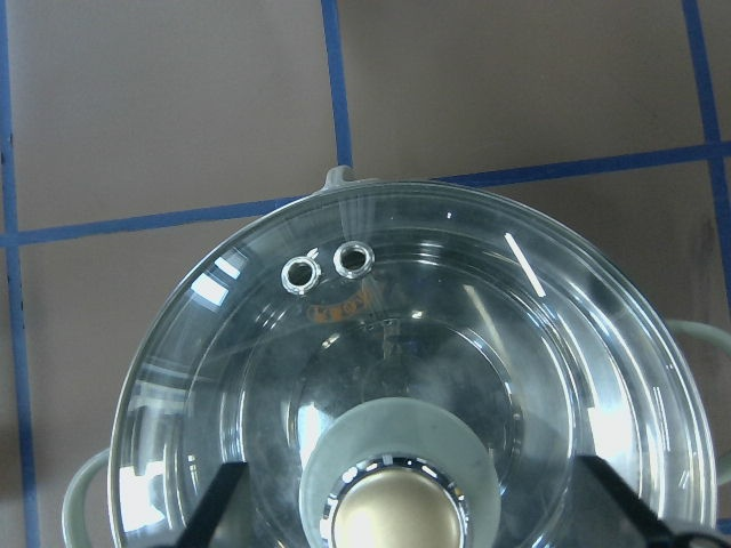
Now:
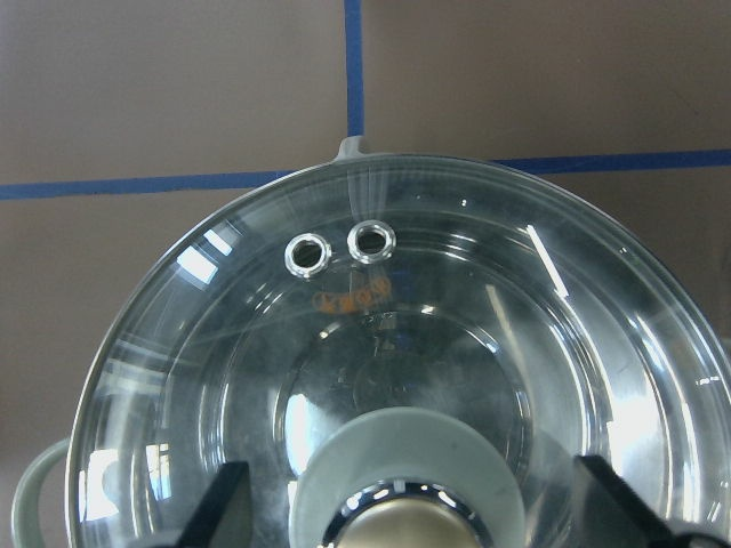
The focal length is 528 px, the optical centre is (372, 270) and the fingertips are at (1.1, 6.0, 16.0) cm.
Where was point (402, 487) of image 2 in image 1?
[390, 461]
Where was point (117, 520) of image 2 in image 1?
[153, 515]
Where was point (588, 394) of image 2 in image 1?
[570, 382]
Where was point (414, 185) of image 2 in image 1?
[391, 207]
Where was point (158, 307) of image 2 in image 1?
[176, 330]
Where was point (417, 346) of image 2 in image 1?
[411, 349]
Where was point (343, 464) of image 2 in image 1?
[341, 448]
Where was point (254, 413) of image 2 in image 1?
[265, 413]
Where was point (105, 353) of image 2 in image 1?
[133, 376]
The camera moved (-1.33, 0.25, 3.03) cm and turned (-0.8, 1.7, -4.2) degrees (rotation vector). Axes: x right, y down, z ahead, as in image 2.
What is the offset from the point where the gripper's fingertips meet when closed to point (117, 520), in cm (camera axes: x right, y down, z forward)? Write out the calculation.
In image 1: (153, 515)
Lens distortion: small
Corrected for the turn = (153, 515) rotated by (0.8, -1.7, 4.2) degrees = (119, 492)
Parallax in y = 492 − 520 = -28 px
Pixels from centre = 492 − 270 = 222 px
Depth = (focal length × move down − pixels from centre × move ahead) / parallax = (528 × 0.25 − 222 × 3.03) / (-28) = (132 − 672.66) / (-28) = -540.66 / (-28) = 19.3 cm
Right of the camera = (x − centre x) × depth / focal length = (117 − 372) × 19.3 / 528 = -9.3 cm
Down from the camera = (y − centre y) × depth / focal length = (520 − 270) × 19.3 / 528 = 9.1 cm
From the fingertips = (right, down, depth) − fingertips = (-9.3, 9.1, 19.3) − (1.1, 6.0, 16.0) = (-10.4, 3.1, 3.3) cm
If I closed now, would that point be between the fingertips? no
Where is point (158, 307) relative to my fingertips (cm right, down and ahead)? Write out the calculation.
In image 1: (176, 330)
Lens distortion: small
Corrected for the turn = (176, 330) rotated by (0.8, -1.7, 4.2) degrees = (155, 308)
Parallax in x = 155 − 158 = -3 px, too small to triangulate
Depth by eye ≈ 20.0 cm
Right of the camera = (x − centre x) × depth / focal length = (158 − 372) × 20.0 / 528 = -8.1 cm
Down from the camera = (y − centre y) × depth / focal length = (307 − 270) × 20.0 / 528 = 1.4 cm
From the fingertips = (right, down, depth) − fingertips = (-8.1, 1.4, 20.0) − (1.1, 6.0, 16.0) = (-9.2, -4.6, 4.0) cm
If I closed now, would that point be between the fingertips? no
